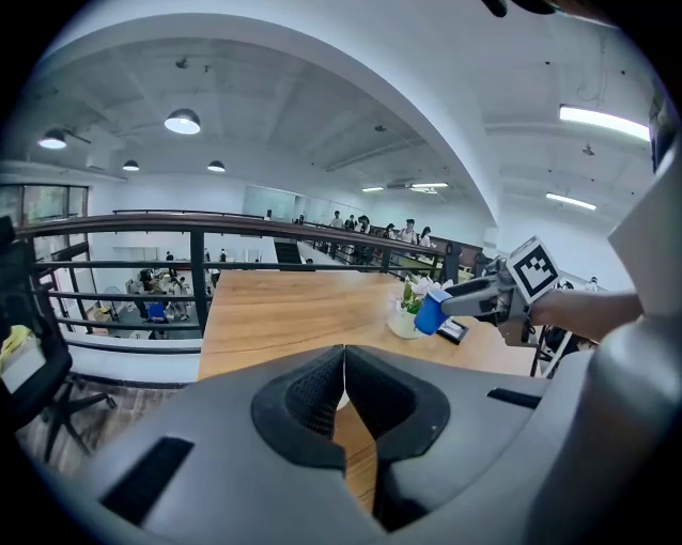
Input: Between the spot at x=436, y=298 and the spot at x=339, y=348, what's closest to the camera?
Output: The spot at x=339, y=348.
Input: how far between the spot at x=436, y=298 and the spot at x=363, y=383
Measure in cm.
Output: 22.6 cm.
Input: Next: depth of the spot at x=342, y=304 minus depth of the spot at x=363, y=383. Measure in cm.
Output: 49.6 cm.
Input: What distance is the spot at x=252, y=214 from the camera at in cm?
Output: 501.7 cm.
